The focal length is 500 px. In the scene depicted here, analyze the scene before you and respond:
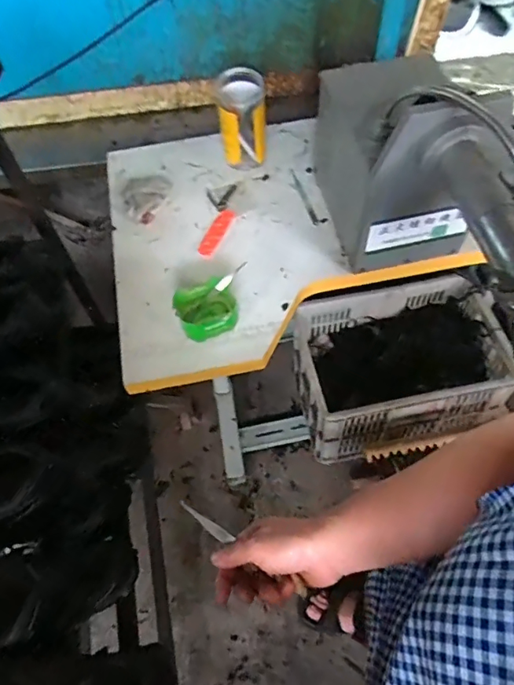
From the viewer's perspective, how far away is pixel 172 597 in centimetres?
134.1

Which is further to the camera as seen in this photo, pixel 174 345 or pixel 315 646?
pixel 315 646

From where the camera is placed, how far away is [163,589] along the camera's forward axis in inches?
47.93

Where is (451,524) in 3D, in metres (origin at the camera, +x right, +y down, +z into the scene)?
(0.162, 0.152, 0.413)

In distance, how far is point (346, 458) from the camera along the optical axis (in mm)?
1471

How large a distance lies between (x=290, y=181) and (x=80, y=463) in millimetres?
671

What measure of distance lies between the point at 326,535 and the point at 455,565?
174 mm

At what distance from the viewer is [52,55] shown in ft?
3.561

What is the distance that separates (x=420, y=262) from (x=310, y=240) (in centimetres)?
20.4

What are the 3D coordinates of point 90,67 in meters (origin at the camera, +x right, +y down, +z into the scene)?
(-0.375, -0.622, 1.119)

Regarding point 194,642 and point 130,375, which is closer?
point 130,375

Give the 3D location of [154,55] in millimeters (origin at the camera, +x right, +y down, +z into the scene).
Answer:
(-230, -644, 1112)

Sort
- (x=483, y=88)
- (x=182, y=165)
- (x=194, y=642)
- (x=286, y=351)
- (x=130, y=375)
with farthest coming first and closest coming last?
1. (x=286, y=351)
2. (x=194, y=642)
3. (x=483, y=88)
4. (x=182, y=165)
5. (x=130, y=375)

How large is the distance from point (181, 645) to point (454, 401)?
95.6cm

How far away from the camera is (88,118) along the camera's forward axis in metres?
1.191

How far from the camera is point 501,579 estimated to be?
241 millimetres

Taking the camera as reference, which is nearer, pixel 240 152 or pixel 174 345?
pixel 174 345

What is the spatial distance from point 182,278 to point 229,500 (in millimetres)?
824

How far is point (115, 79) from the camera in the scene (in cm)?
115.0

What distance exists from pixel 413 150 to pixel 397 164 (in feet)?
0.102

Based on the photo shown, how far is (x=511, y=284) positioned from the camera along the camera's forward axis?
0.545 metres

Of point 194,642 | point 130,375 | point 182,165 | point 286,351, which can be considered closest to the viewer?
point 130,375

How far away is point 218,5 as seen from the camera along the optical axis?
1.031m
